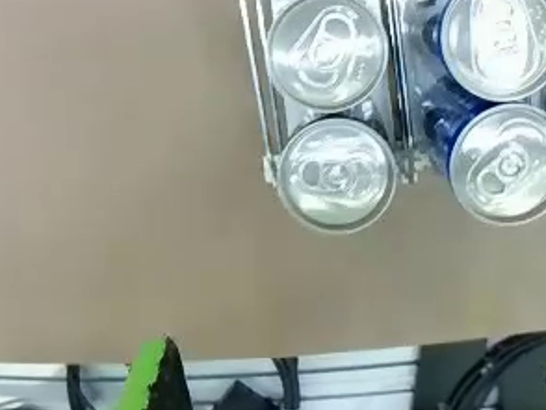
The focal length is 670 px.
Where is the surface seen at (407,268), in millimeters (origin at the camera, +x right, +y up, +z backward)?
(88, -42, -434)

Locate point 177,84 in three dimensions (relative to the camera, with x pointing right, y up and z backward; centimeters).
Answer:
(-6.1, 7.6, -41.7)

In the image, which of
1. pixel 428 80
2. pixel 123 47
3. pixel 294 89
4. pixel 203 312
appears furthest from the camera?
pixel 203 312

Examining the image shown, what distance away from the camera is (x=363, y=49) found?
0.276 meters

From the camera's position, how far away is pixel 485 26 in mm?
253

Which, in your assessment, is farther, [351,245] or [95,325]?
[95,325]

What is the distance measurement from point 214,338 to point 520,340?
11.61 inches

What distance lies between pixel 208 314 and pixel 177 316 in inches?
0.90

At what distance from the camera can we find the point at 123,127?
429 millimetres

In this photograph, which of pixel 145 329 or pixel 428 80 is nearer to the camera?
pixel 428 80

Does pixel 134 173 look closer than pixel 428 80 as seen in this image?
No

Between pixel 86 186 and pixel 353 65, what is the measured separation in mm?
235

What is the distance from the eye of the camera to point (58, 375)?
657 mm

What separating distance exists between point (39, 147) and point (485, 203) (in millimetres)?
302

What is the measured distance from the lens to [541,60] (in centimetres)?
25.3

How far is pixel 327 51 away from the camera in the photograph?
27.8cm

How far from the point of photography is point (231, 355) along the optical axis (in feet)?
1.532

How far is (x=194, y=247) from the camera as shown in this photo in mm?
447

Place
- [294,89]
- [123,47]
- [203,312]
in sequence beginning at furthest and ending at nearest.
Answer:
[203,312], [123,47], [294,89]

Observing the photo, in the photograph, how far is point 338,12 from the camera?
0.275 meters

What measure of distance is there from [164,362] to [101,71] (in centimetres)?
32.0

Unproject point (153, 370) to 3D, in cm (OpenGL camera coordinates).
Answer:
(-2.4, -3.3, -13.2)

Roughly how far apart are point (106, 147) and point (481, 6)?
0.882 feet
